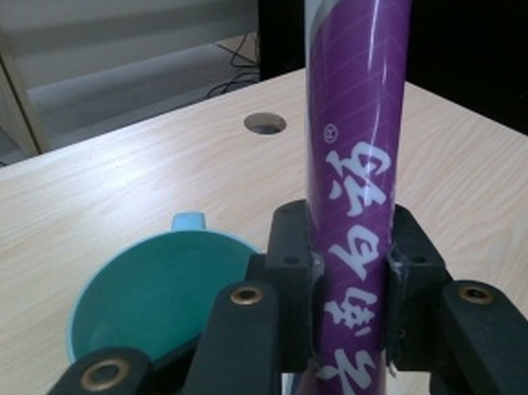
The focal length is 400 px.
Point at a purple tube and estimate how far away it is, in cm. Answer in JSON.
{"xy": [357, 19], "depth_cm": 7.4}
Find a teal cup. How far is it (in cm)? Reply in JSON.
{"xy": [146, 299], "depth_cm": 19.7}
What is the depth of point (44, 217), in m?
0.320
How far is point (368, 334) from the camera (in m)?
0.084
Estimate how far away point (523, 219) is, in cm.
37.9
